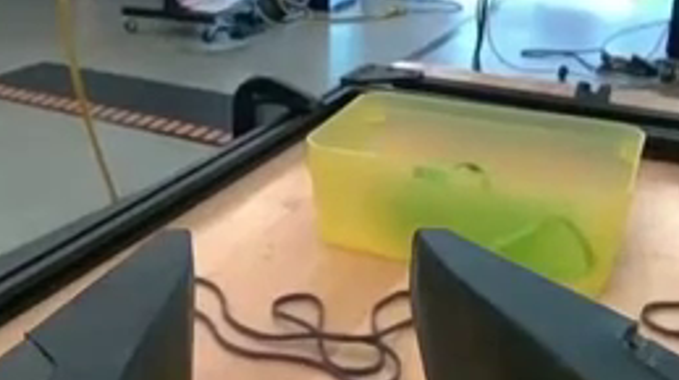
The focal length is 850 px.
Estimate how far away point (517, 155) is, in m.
0.570
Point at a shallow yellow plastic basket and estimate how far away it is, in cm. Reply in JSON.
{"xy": [551, 161], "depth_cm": 55.8}
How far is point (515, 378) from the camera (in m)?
0.077
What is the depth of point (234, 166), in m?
0.630
